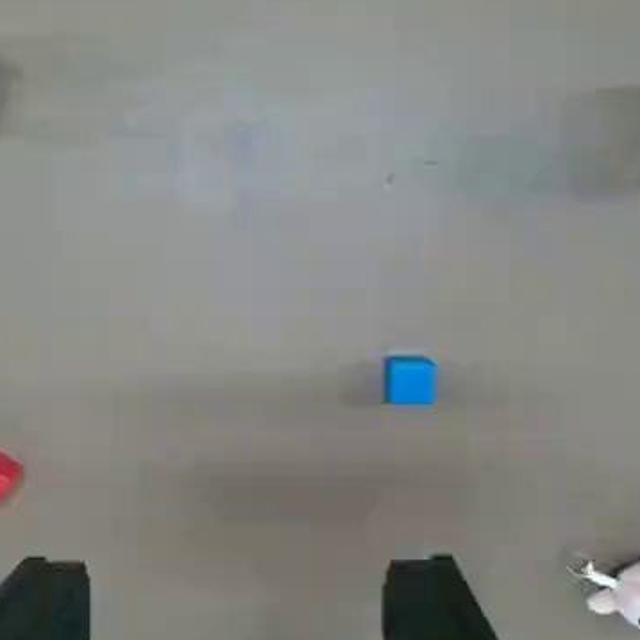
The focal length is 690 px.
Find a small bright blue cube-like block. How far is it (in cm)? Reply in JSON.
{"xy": [410, 372], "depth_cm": 56.2}
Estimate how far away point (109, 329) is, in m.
0.59
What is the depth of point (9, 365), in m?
0.60
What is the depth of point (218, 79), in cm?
56.4
